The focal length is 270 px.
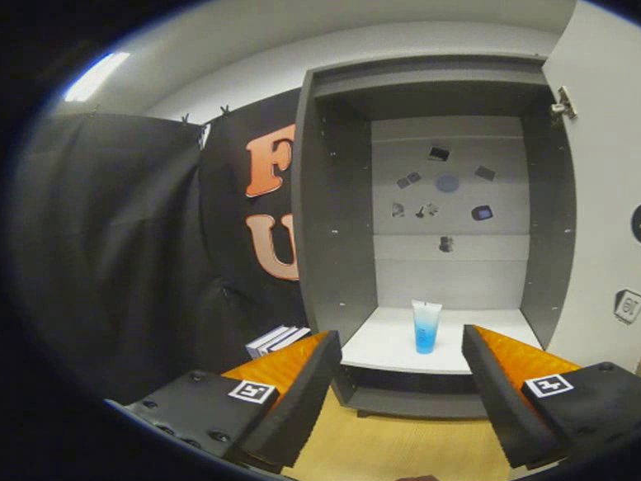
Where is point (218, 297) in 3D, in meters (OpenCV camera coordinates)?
(-0.477, 0.282, 1.139)

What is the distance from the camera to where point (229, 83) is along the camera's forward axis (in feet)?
4.396

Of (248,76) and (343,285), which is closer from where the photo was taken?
(343,285)

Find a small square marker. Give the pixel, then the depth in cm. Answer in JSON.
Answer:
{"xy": [252, 391], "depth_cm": 8.6}

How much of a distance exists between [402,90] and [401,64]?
2.17 inches

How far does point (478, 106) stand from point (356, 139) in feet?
0.905

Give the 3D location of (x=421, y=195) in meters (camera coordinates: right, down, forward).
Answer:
(0.230, -0.122, 0.584)

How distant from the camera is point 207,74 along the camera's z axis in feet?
4.801

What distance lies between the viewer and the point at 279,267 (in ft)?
3.325

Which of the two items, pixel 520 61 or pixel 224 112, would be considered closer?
pixel 520 61

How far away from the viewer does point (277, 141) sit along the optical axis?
3.199 ft

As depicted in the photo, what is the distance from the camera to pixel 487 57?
0.259 m

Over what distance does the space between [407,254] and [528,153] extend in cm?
40.0

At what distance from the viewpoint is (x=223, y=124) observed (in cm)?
118.3

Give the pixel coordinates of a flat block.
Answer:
(195, 412)

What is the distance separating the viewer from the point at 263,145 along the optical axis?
1013 millimetres

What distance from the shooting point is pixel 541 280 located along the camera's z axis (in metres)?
0.375

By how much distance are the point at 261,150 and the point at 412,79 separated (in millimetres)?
789

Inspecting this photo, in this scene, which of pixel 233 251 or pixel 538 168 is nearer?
pixel 538 168
